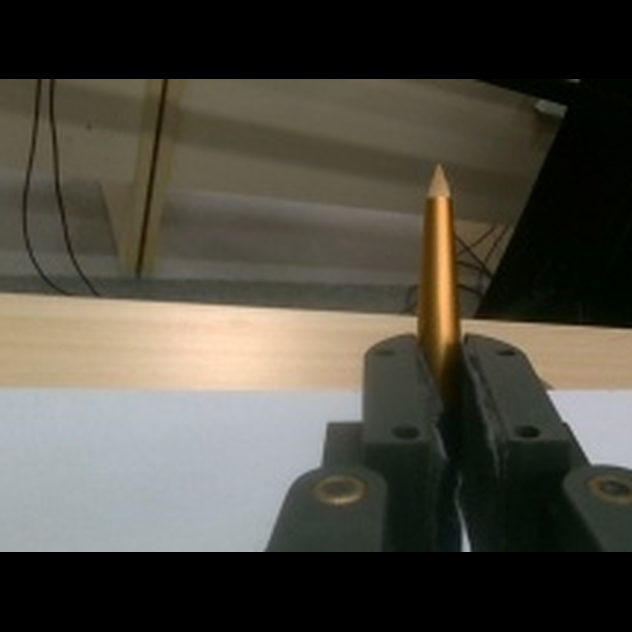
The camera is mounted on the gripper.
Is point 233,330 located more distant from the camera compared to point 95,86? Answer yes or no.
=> no
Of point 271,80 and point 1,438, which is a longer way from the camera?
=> point 271,80
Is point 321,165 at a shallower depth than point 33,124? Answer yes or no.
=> no
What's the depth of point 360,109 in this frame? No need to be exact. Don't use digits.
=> one hundred fifty centimetres
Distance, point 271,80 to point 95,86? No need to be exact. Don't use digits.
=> thirty-five centimetres
